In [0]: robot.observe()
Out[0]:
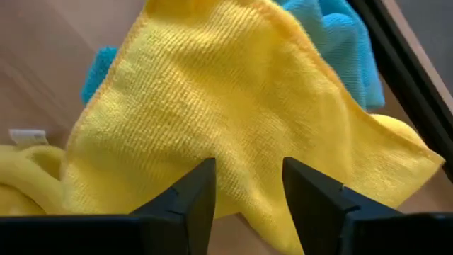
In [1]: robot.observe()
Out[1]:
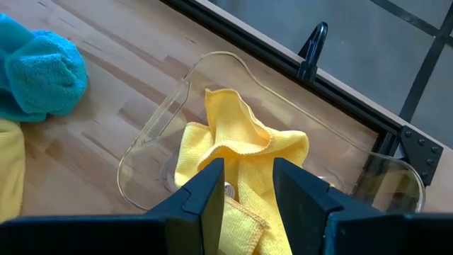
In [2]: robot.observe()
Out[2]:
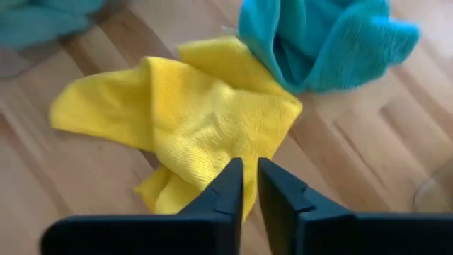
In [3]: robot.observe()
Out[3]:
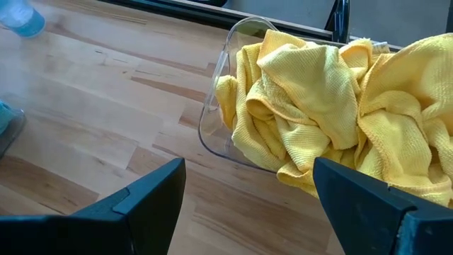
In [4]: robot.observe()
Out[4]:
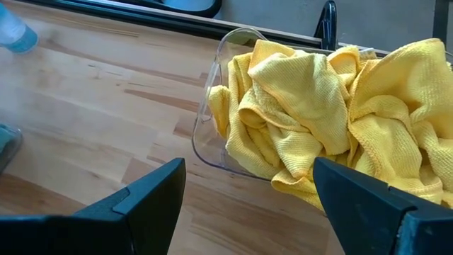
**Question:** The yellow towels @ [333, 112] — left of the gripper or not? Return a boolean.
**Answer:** false

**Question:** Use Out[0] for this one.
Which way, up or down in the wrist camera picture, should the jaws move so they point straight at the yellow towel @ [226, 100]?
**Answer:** up

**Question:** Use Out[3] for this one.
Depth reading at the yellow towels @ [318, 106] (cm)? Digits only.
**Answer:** 22.3

